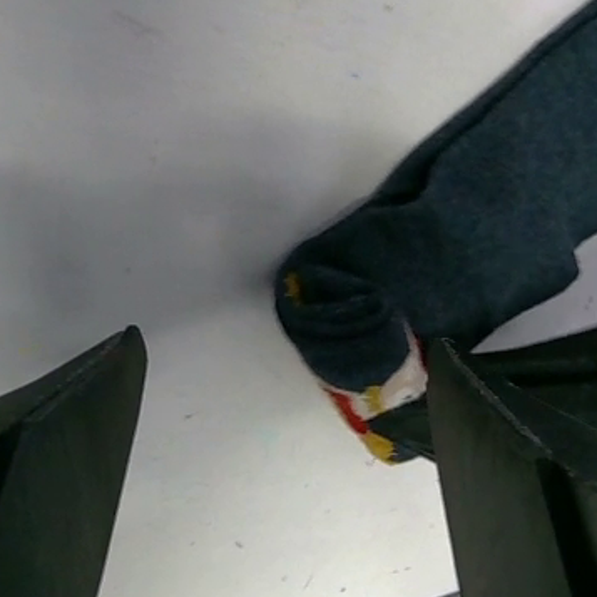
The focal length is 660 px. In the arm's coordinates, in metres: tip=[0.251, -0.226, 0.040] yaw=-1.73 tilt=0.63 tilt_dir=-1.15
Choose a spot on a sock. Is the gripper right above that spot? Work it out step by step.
Sock: pixel (467, 238)
Going straight down, the gripper lands at: (224, 283)
Error right in the image ≈ 0.072 m
Error up in the image ≈ 0.000 m
Image right, in the arm's axes = (cos(yaw), sin(yaw)) = (cos(-1.73), sin(-1.73)) = (-0.159, -0.987)
Image up, in the arm's axes = (-sin(yaw), cos(yaw)) = (0.987, -0.159)
Move = error right * image right + error up * image up = 0.072 * (-0.159, -0.987) + 0.000 * (0.987, -0.159) = (-0.011, -0.071) m
Goal = tip + move = (0.251, -0.226) + (-0.011, -0.071) = (0.240, -0.297) m
Distance to move = sqrt((-0.011)^2 + (-0.071)^2) = 0.072 m
Lined up (within 0.02 m)? 0.072 >= 0.02, so no
